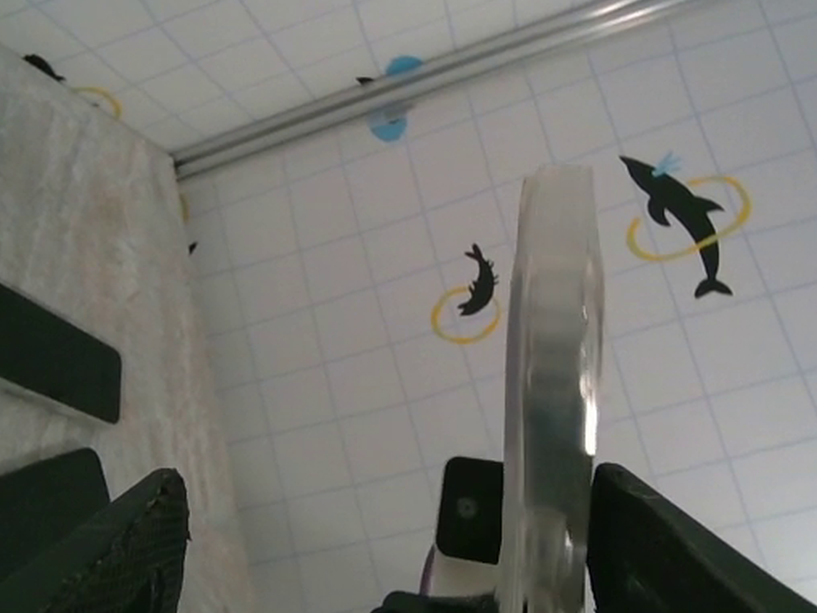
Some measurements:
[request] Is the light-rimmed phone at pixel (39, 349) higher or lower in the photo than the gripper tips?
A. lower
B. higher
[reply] B.
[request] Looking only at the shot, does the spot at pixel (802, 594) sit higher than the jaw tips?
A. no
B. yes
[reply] A.
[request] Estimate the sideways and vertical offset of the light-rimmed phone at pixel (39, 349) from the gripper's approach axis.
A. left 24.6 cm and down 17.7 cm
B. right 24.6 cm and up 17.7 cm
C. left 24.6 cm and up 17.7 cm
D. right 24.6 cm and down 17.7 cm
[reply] A.
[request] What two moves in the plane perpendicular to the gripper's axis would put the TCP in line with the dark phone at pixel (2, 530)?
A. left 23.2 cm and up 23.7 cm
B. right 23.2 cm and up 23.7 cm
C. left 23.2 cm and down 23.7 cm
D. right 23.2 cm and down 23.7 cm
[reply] C.
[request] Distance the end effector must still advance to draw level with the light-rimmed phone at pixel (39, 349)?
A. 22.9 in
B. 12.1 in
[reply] B.
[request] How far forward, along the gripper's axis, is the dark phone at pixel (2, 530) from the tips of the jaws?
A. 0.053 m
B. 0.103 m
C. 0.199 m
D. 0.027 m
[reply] C.
